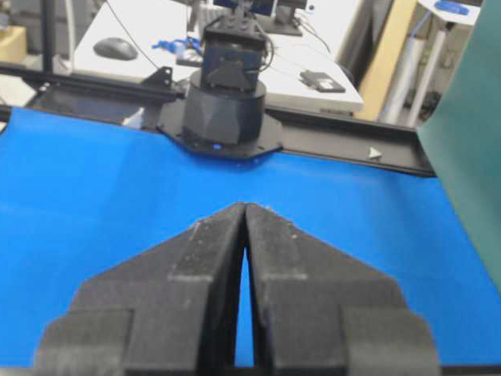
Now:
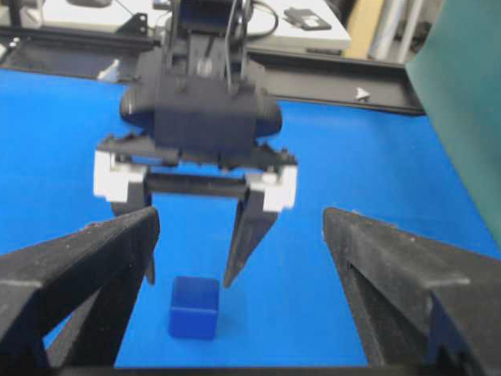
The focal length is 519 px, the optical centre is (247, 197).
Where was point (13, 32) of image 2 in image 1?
[45, 77]
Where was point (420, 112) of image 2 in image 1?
[431, 174]
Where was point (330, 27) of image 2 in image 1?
[344, 90]
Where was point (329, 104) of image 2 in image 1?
[343, 161]
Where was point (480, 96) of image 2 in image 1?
[490, 162]
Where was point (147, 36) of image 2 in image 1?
[170, 88]
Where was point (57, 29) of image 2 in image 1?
[86, 77]
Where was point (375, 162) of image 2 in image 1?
[386, 219]
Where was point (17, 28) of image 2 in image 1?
[48, 74]
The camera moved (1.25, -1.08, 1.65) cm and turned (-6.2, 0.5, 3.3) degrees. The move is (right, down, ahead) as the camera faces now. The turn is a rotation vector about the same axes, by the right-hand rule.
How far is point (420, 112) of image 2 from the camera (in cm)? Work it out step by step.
Match in image 1: (431, 174)
Lens distortion: small
Corrected for the turn = (431, 174) rotated by (6.2, -0.5, -3.3) degrees = (425, 107)
Shift in x = 425 - 420 = 5 px, too small to triangulate
Depth ≈ 81.3 cm
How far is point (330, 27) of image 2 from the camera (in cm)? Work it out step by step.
Match in image 1: (344, 90)
Lens distortion: small
Corrected for the turn = (344, 90) rotated by (6.2, -0.5, -3.3) degrees = (334, 25)
Shift in x = 334 - 330 = 4 px, too small to triangulate
Depth ≈ 116.3 cm
